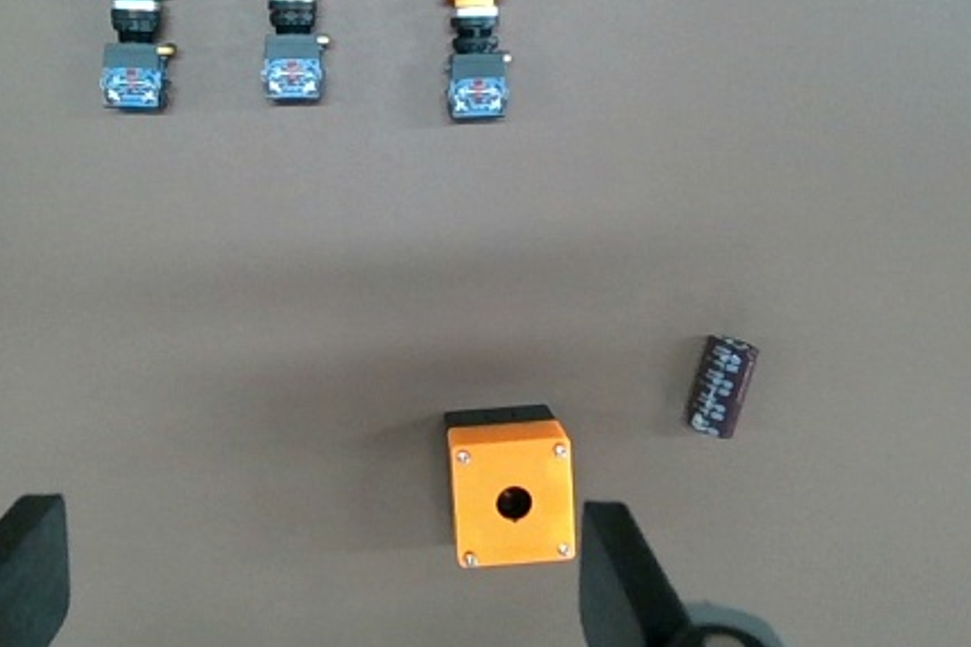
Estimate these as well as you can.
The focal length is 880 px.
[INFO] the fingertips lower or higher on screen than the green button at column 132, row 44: lower
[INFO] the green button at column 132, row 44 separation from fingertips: 43 cm
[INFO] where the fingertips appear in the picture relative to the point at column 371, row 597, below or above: above
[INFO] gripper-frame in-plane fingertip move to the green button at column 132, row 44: left 14 cm, up 11 cm
